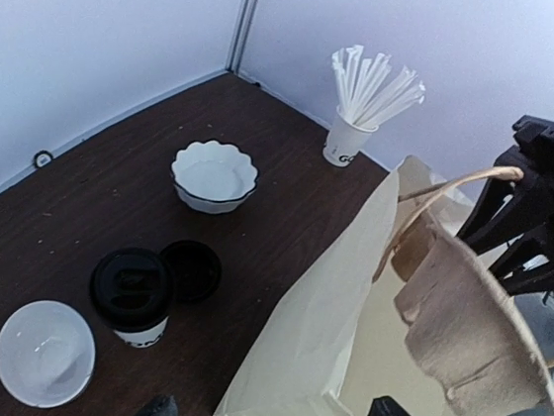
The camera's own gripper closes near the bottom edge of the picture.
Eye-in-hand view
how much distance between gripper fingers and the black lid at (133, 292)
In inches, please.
9.1 inches, roughly.
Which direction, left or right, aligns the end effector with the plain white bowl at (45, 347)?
The plain white bowl at (45, 347)? left.
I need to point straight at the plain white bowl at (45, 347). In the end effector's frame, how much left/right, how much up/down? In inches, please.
It's 10.5 inches left and 6.1 inches down.
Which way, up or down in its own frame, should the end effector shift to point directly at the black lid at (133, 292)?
The gripper should go down.
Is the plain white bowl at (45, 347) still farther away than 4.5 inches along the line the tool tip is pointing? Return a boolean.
True
